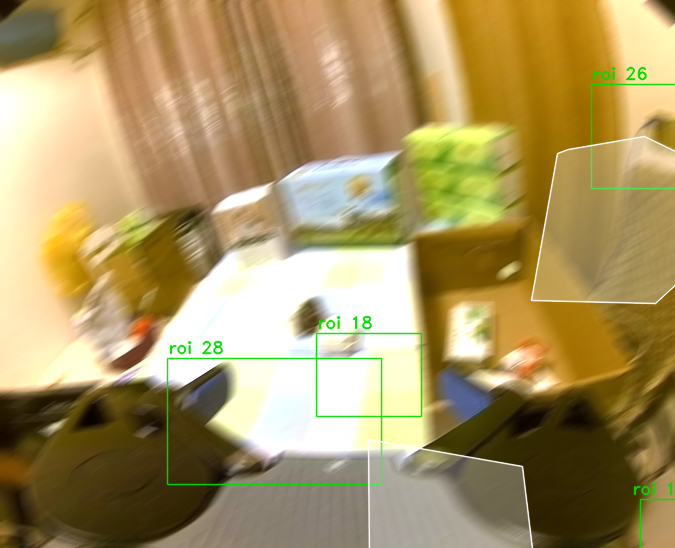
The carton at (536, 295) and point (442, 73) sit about 73.0 centimetres from each other.
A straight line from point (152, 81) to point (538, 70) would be 192.6 centimetres long.
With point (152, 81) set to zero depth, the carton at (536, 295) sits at -87.0 centimetres.
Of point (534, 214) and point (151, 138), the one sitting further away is point (151, 138).
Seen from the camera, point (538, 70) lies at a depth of 51.7 centimetres.
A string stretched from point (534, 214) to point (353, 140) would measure 99.5 centimetres.
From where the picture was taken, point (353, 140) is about 143.9 centimetres away.
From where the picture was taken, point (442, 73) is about 75.3 centimetres away.
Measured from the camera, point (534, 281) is 46.1 centimetres away.
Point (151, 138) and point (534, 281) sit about 212.2 centimetres from each other.
